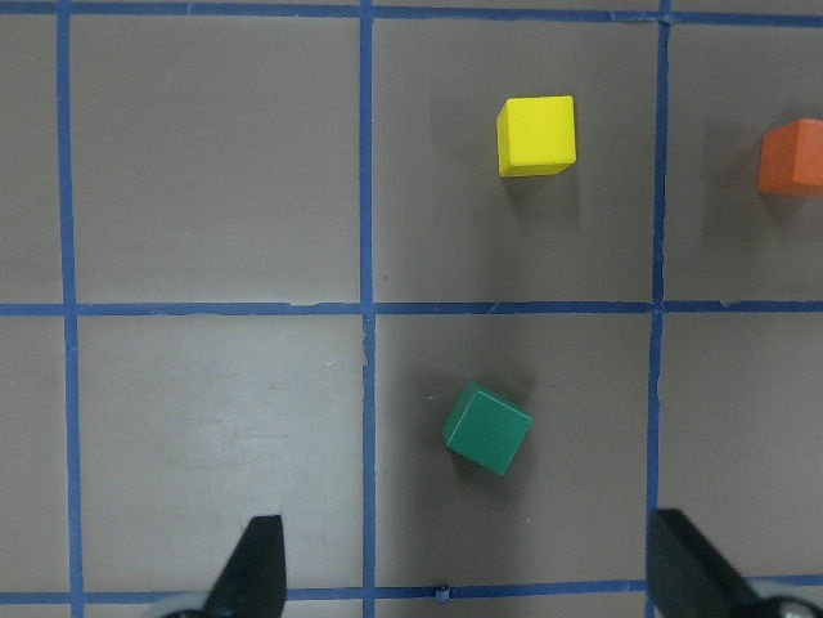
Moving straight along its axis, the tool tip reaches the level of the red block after 31.5 cm.
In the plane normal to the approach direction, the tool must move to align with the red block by 27.4 cm right and 14.8 cm up.
